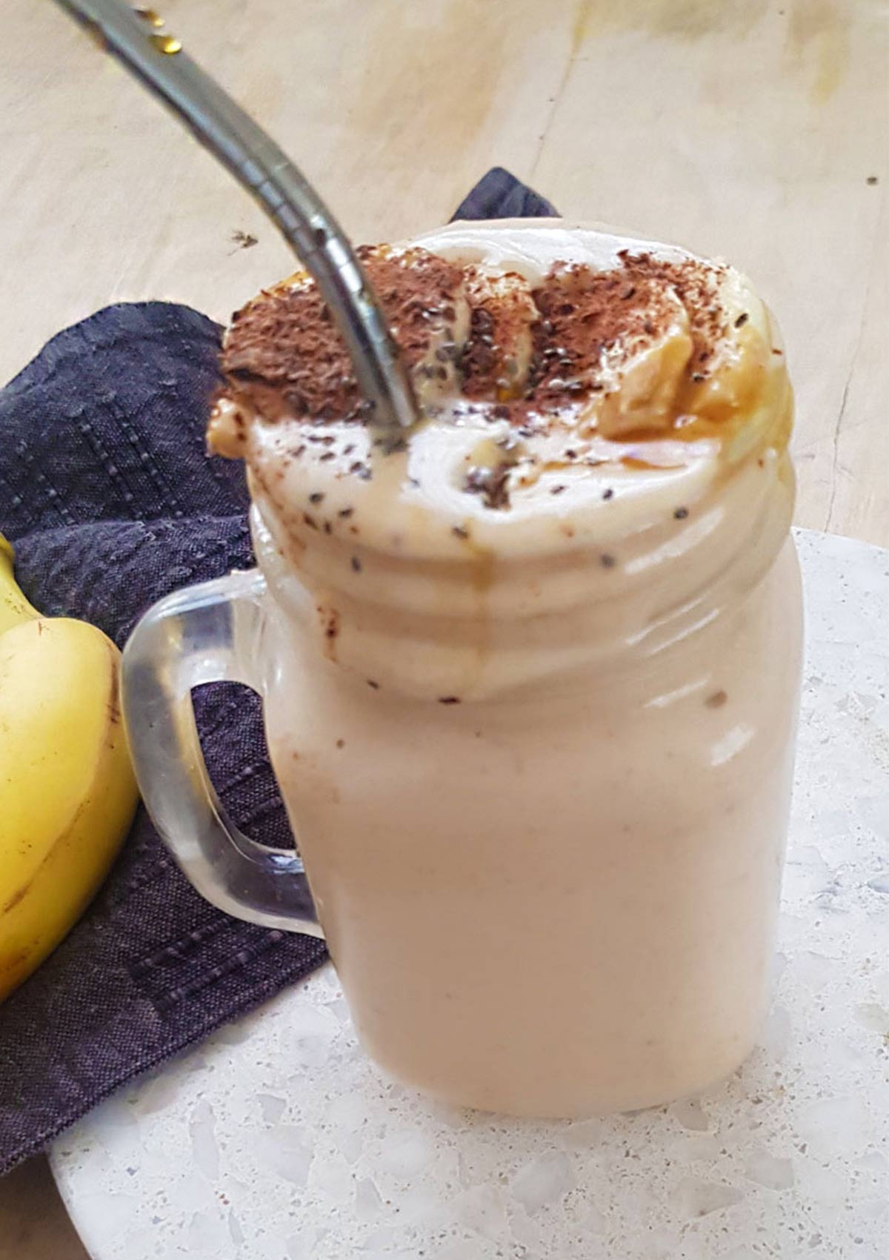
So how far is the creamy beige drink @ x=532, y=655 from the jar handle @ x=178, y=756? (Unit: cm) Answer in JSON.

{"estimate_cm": 9.3}

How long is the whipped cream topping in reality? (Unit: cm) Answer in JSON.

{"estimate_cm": 8.0}

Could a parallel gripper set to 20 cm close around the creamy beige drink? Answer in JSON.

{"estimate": true}

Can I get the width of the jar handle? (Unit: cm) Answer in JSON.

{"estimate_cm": 2.4}

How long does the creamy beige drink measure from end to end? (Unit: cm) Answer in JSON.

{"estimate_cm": 12.6}

